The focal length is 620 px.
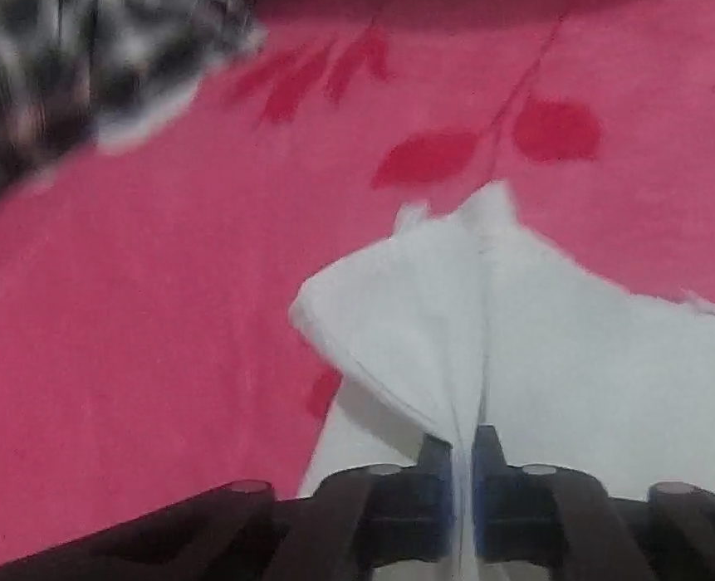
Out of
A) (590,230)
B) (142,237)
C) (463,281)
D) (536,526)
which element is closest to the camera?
(536,526)

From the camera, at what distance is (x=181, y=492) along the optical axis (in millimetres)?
221

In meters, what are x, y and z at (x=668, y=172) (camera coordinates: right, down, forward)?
(0.135, -0.053, 0.244)

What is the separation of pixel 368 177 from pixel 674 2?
22.3 cm

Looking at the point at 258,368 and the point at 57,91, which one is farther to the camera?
the point at 57,91

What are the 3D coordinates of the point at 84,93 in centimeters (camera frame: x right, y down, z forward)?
(-20.4, -14.2, 40.7)

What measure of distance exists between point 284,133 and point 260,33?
0.140 meters

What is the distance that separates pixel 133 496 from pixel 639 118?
282 millimetres

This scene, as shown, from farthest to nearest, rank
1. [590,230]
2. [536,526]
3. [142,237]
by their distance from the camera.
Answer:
[142,237], [590,230], [536,526]

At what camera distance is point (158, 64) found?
0.421 m

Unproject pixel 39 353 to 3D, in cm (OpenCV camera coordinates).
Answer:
(-16.8, 3.2, 29.4)

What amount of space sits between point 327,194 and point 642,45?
0.193 m

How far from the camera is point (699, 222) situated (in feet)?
0.733

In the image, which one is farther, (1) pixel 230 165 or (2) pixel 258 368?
(1) pixel 230 165

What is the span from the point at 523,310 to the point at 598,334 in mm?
23

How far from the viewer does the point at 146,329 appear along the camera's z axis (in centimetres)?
28.1

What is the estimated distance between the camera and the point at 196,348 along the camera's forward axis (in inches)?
10.40

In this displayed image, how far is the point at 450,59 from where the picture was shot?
1.126 feet

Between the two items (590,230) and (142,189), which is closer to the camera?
(590,230)

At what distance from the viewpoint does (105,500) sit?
0.227 m

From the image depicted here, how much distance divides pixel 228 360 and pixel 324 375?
0.149 feet

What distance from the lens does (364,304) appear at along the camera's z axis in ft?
0.544

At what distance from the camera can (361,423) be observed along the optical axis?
0.179 m
